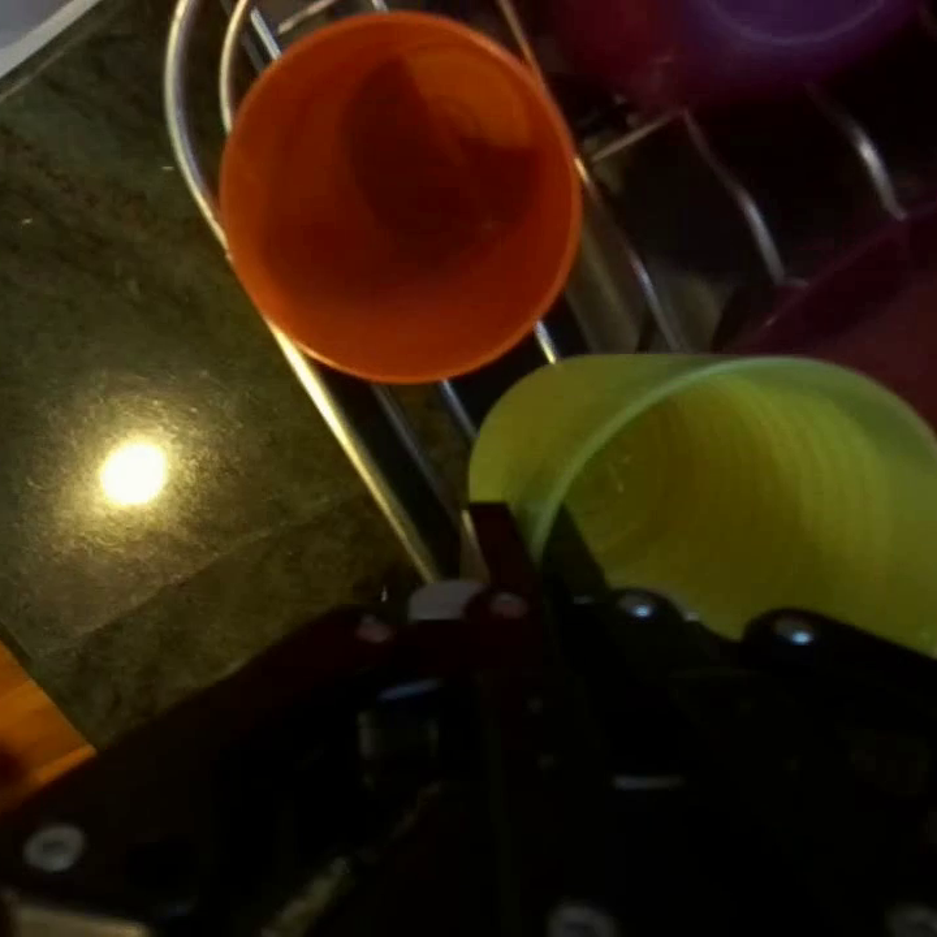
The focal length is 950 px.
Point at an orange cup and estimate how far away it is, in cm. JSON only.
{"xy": [398, 195], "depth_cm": 26.6}
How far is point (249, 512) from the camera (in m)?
0.394
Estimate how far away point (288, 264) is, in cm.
22.6
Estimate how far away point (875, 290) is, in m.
0.257
